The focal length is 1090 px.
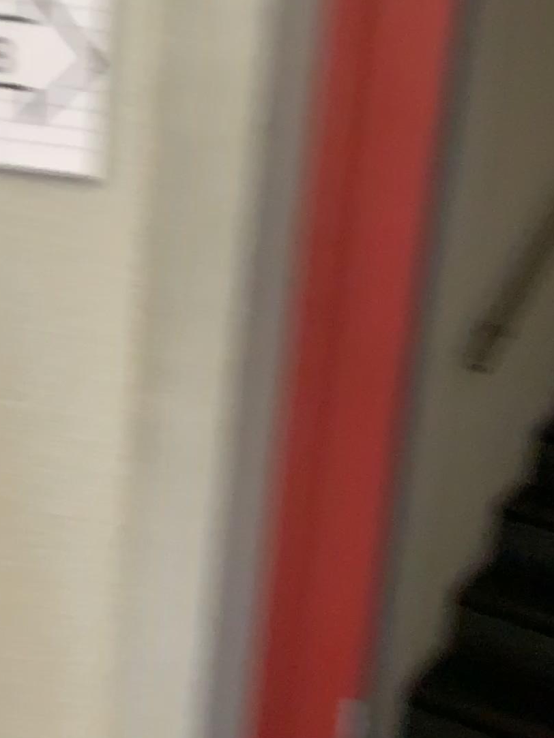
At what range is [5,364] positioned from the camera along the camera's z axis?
2.61 ft

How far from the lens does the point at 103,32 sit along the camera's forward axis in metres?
0.72

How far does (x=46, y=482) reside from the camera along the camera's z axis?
810 millimetres

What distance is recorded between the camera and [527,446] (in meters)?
3.15

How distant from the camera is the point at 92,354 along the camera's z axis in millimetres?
775

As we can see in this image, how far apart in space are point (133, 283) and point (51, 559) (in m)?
0.23

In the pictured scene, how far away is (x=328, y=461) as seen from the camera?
87cm

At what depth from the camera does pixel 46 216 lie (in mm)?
768

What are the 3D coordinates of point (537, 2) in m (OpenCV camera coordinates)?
(0.58, -0.81, 2.40)

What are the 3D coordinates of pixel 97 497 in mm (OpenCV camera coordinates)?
(-134, 96, 808)

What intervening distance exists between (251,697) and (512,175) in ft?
5.97

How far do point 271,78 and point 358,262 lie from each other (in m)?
0.16

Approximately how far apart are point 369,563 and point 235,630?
0.13 meters

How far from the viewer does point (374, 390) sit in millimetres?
851

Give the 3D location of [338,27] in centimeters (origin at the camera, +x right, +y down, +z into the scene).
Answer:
(4, -24, 77)

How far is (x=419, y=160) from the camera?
2.63ft
